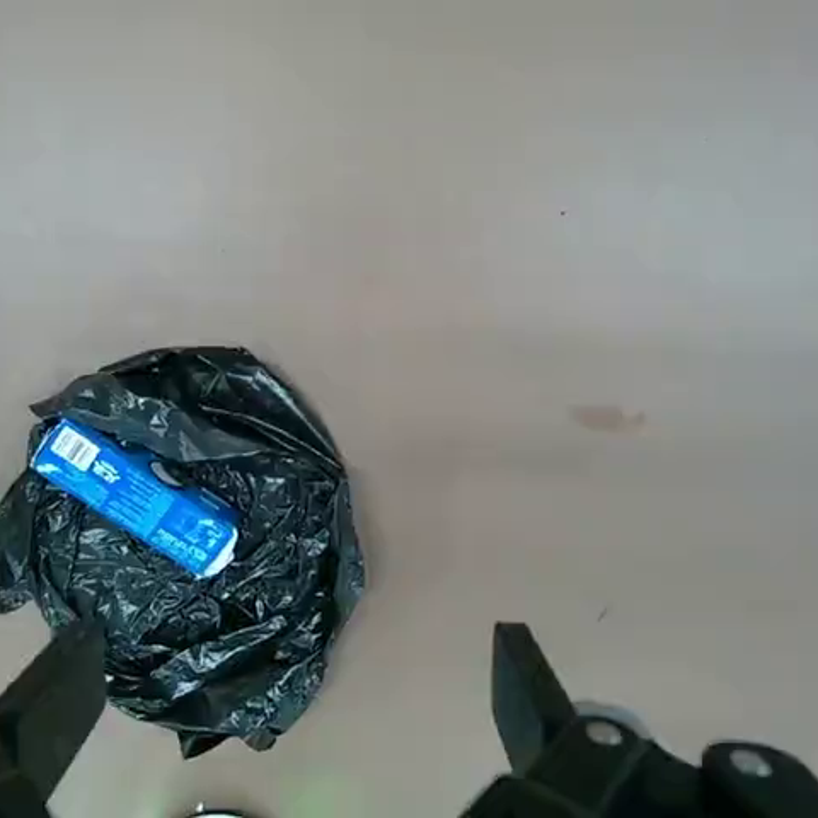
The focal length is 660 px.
<question>After the wrist spins the camera 180 degrees about its viewing axis, where does the blue packet at x=184, y=524 appear, left or right?</question>
<answer>Right</answer>
<question>Mirror this picture across its horizontal midline: is the blue packet at x=184, y=524 now right or left of centre?</question>
<answer>Left</answer>
<question>Hit the black bag at x=218, y=656 from its left side, as seen in the image: would it move toward the picture's middle?</question>
<answer>Yes</answer>
